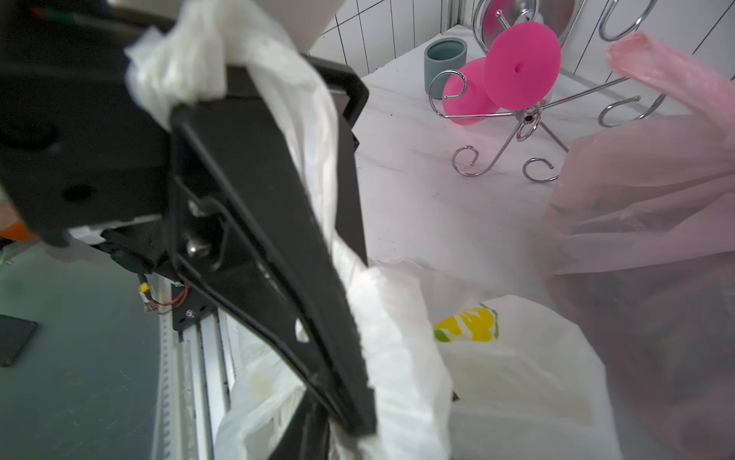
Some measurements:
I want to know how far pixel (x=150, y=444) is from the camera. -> 32 cm
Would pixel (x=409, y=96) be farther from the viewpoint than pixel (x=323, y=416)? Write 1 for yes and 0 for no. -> 1
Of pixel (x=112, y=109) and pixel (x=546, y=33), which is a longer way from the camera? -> Pixel (x=546, y=33)
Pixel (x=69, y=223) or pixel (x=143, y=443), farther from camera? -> Pixel (x=143, y=443)
